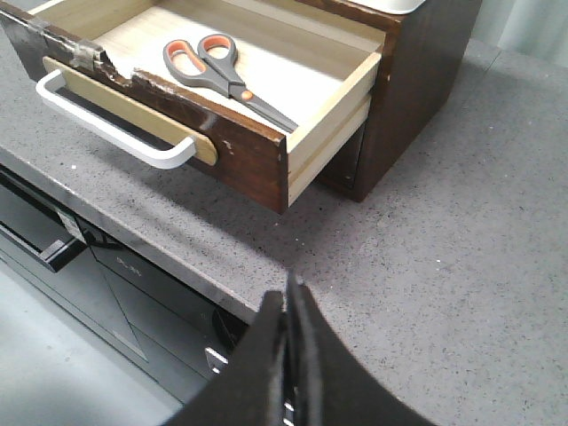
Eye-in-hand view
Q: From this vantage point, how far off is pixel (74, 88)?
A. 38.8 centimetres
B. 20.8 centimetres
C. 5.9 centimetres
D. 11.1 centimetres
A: A.
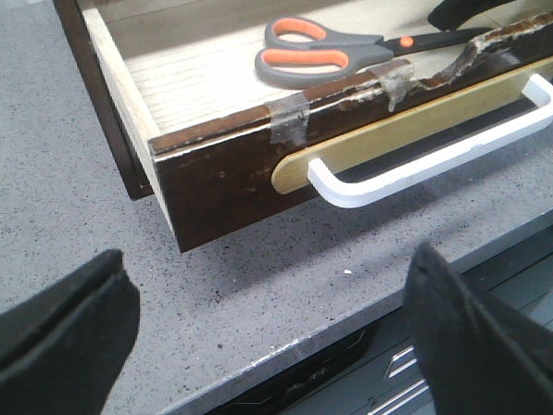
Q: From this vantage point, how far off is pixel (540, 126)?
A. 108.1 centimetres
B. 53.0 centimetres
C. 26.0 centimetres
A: C.
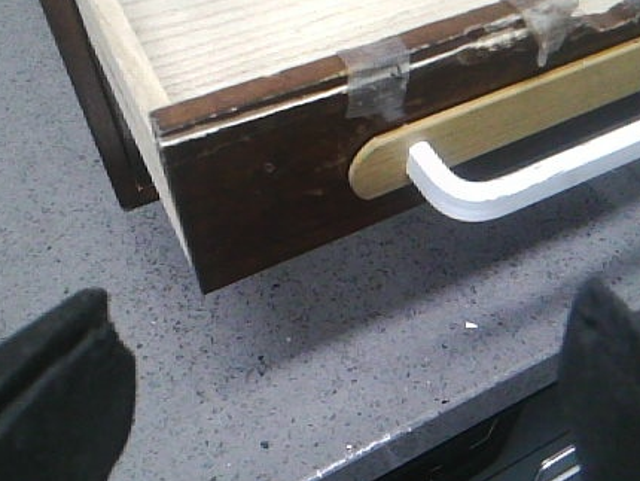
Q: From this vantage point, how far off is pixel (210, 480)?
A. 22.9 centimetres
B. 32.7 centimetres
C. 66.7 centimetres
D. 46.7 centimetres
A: B.
